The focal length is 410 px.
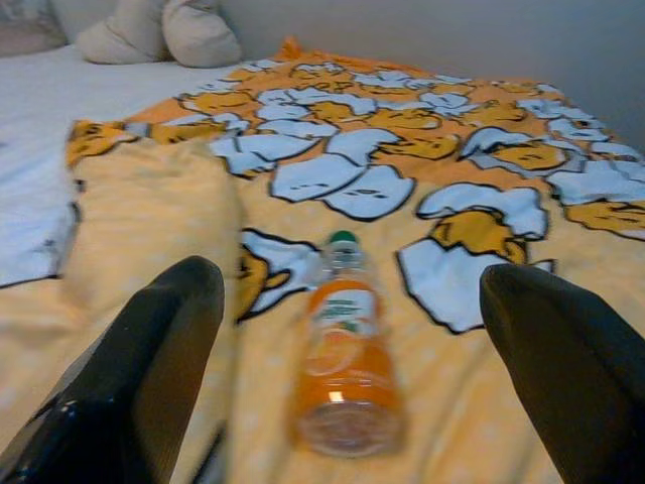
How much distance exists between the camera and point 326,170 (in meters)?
0.508

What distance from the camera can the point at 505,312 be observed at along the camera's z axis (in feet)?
0.306

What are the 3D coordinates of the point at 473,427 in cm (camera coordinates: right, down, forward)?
(8.3, 10.4, 22.8)

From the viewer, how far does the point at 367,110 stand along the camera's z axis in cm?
77.5

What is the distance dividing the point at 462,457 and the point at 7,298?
0.306 meters

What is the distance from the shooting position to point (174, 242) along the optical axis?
288 mm

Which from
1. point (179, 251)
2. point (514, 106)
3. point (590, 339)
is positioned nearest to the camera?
point (590, 339)

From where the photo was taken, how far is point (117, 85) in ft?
3.027

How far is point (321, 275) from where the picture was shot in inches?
13.05

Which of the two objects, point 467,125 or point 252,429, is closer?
point 252,429

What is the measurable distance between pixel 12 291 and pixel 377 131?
518 mm

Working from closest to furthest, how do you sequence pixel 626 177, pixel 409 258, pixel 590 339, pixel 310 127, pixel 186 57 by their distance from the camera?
pixel 590 339 → pixel 409 258 → pixel 626 177 → pixel 310 127 → pixel 186 57

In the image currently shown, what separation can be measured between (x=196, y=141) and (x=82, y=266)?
0.252 metres

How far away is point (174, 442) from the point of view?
74mm

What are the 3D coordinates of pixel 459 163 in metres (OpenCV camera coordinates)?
(0.179, -0.101, 0.540)

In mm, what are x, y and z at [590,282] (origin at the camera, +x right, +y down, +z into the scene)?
(219, 34, 335)

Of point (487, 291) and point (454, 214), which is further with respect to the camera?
point (454, 214)

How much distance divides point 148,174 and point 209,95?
0.491 meters

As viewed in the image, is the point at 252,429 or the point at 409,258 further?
the point at 409,258

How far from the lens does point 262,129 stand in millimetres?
655

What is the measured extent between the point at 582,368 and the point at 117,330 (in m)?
0.076

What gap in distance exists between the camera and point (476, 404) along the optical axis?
0.785 ft

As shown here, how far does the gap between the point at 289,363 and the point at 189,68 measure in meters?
1.075
